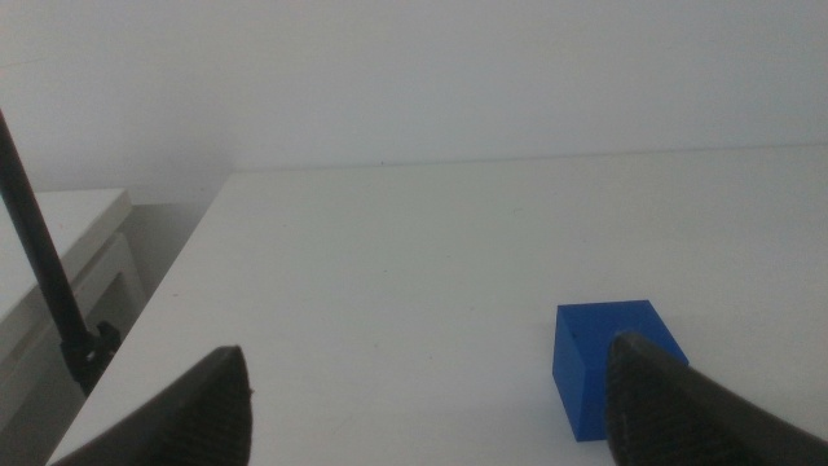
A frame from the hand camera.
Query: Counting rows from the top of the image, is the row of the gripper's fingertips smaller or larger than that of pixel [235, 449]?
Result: smaller
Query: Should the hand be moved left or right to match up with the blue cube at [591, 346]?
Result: right
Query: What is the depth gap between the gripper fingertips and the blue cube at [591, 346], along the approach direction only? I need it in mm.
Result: 148 mm
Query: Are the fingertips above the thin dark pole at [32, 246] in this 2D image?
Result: no
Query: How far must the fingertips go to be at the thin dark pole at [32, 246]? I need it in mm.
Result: 424 mm
